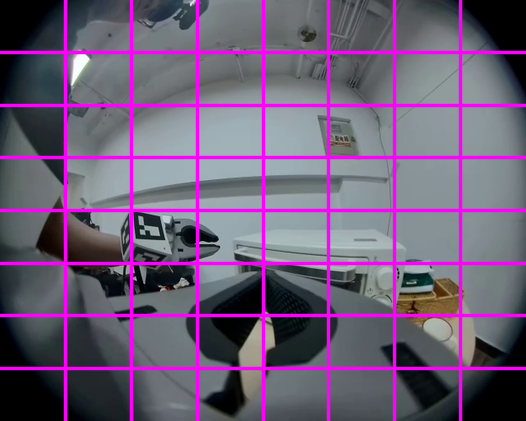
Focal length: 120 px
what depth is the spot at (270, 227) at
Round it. 51 in
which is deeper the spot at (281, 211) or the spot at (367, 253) the spot at (281, 211)
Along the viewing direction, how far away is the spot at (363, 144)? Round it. 45 in
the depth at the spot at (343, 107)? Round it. 46 in
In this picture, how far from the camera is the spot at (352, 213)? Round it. 46 in
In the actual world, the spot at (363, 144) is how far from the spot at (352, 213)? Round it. 34 in
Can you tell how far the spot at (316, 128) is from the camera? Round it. 46 in
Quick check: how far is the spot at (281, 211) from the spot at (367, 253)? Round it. 44 in
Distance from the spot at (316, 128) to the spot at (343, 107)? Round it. 24 in
